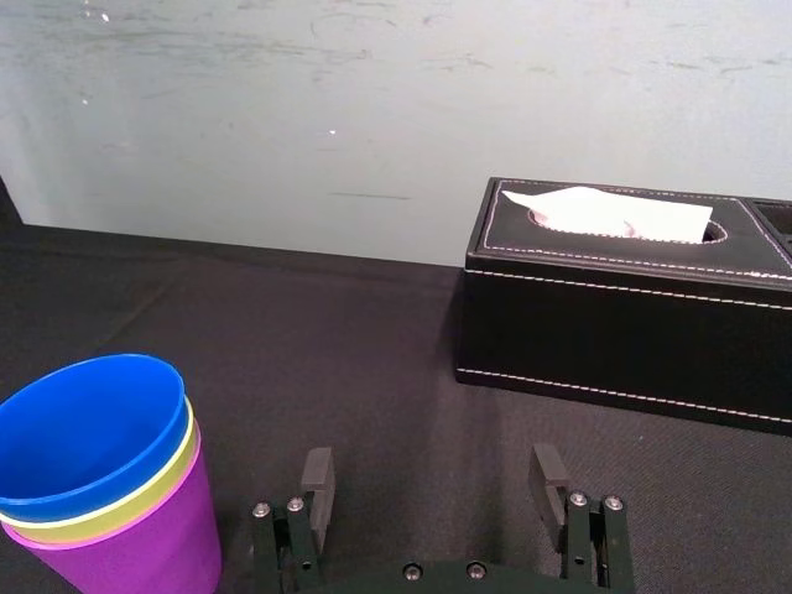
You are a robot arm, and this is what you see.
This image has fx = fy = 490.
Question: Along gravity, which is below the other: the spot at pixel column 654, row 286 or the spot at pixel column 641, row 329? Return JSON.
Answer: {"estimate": "spot at pixel column 641, row 329"}

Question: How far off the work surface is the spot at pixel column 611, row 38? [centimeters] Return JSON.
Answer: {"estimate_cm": 15.7}

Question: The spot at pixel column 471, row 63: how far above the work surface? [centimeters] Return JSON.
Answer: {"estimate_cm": 12.8}

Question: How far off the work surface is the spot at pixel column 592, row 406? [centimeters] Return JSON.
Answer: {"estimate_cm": 0.0}

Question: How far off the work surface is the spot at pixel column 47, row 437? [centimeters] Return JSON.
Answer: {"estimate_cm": 8.7}

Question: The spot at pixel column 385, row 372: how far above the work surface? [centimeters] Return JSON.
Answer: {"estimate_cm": 0.0}

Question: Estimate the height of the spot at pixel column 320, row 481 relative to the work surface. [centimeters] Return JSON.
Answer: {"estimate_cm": 9.9}

